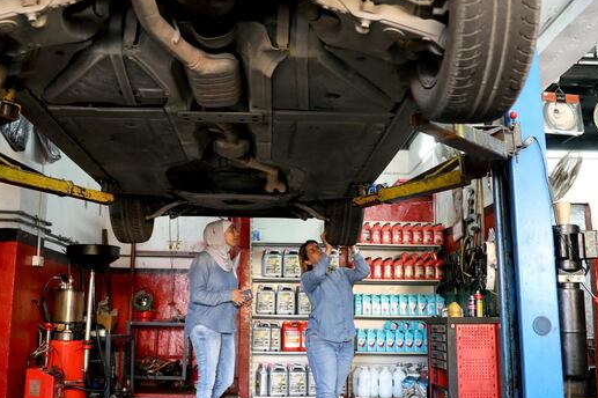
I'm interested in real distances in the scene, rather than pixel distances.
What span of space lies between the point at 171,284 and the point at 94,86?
5.14m

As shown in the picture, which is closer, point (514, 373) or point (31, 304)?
point (514, 373)

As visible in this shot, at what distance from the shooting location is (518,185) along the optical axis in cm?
262

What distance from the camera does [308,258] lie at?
450cm

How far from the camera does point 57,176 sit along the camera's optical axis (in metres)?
6.09

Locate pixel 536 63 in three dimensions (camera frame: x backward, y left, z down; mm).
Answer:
(-2905, -1150, -660)

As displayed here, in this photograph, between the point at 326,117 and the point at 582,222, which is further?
the point at 582,222

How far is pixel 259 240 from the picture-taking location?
6.36 metres

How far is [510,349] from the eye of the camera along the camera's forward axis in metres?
2.63

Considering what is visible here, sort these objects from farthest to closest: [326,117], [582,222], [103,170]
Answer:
1. [582,222]
2. [103,170]
3. [326,117]

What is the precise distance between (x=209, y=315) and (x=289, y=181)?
116 centimetres

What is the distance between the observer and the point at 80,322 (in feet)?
17.1

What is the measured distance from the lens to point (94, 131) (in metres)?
2.59

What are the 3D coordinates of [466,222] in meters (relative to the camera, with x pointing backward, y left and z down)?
(-5.77, -1.61, 0.23)

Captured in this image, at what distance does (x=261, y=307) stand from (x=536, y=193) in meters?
3.98

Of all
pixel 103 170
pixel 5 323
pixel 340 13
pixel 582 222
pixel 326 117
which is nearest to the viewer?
pixel 340 13

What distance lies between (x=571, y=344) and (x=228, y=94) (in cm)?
179

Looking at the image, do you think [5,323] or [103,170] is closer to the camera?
[103,170]

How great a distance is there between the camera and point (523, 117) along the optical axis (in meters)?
2.71

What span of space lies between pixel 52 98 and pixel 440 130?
1.47 metres

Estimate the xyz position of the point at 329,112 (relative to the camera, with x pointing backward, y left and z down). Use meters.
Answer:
(-2.42, -0.12, -0.35)

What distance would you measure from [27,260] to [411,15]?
165 inches

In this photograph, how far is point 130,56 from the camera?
194 centimetres
